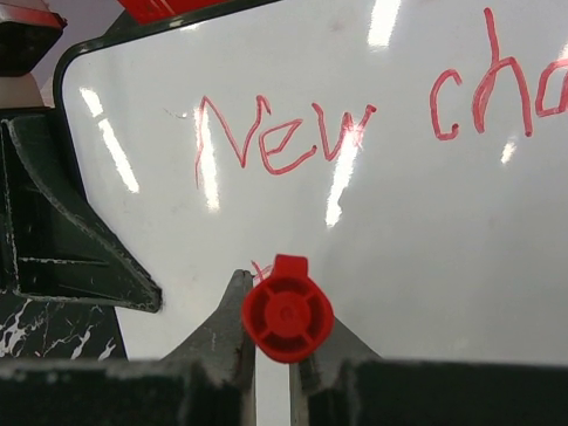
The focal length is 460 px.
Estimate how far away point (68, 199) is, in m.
0.243
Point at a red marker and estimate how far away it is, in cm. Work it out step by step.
Position in the image: (287, 313)
Opposite edges: (255, 343), (315, 283)
Apparent size = √((315 − 255)² + (343 − 283)²) = 85 px
Real size ≈ 1.4 cm
Depth = focal length × real size / apparent size = 460 × 1.4 / 85 = 7.6 cm
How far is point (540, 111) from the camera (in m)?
0.165
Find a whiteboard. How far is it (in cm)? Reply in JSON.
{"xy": [487, 239], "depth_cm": 18.2}
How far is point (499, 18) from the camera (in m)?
0.163
